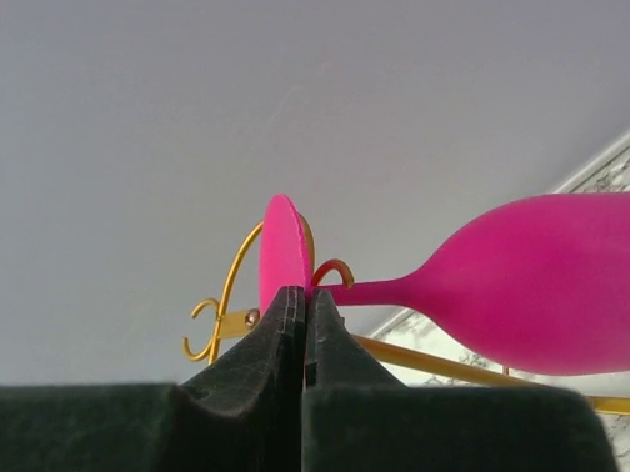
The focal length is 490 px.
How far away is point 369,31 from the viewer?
0.350 meters

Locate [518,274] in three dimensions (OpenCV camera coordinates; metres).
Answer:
(0.073, 0.014, 0.173)

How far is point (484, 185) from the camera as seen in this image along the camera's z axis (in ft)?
1.600

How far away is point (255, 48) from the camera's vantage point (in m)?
0.348

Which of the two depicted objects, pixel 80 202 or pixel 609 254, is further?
pixel 80 202

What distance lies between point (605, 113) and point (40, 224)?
51.7 cm

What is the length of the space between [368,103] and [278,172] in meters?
0.101

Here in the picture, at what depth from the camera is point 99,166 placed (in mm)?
401

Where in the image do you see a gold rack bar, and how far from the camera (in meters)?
[460, 368], 0.282 meters

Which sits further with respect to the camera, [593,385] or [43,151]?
[593,385]

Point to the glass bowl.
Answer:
(574,277)

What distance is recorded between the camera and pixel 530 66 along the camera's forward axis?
0.390 m

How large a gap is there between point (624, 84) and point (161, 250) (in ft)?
1.481

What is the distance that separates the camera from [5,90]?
1.119ft

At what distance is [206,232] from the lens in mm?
482

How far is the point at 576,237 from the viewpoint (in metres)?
0.175

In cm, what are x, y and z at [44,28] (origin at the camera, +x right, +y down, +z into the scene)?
(-17.4, -13.4, 31.6)

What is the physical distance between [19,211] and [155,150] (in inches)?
5.31

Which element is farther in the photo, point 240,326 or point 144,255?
point 144,255
